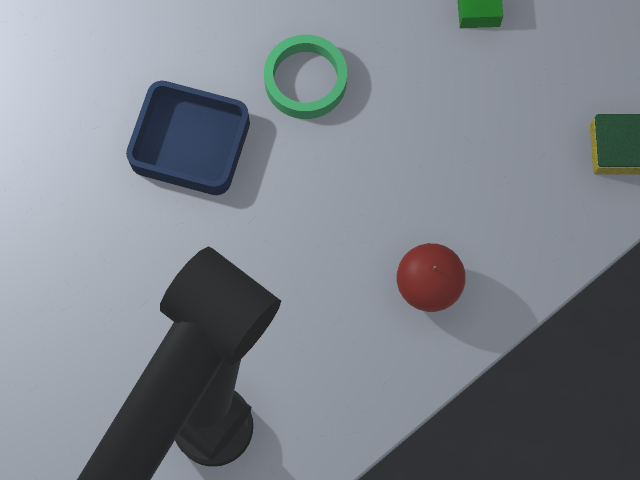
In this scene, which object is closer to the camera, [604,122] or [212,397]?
[212,397]

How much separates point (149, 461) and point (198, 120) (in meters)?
0.56

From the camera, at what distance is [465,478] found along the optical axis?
72.31 inches

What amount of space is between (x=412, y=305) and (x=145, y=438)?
1.486 ft

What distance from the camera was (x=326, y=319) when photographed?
4.252ft

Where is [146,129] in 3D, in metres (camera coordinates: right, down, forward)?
(-0.203, -0.130, 1.357)

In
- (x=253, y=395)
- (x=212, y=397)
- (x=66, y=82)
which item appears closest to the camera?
(x=212, y=397)

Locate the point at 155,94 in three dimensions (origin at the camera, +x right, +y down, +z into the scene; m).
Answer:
(-0.192, -0.170, 1.353)

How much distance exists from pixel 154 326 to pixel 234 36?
0.37m

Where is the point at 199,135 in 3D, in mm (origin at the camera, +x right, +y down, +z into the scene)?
(-141, -122, 1355)

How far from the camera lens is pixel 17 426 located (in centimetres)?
126.3

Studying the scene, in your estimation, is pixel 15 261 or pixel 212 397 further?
pixel 15 261

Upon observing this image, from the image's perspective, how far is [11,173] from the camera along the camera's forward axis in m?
1.34

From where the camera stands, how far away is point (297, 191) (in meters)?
1.34

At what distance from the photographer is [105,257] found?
1316 mm

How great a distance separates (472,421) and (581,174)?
63.8 centimetres

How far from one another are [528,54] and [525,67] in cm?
1.8

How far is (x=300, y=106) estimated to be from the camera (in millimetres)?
1342

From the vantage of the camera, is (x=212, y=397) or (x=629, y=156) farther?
(x=629, y=156)

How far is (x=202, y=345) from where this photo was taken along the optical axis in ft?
2.91

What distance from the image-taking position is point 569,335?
1.90 metres

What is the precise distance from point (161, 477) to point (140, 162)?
0.35 m

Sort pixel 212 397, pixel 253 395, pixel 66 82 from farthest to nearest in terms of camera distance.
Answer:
pixel 66 82
pixel 253 395
pixel 212 397
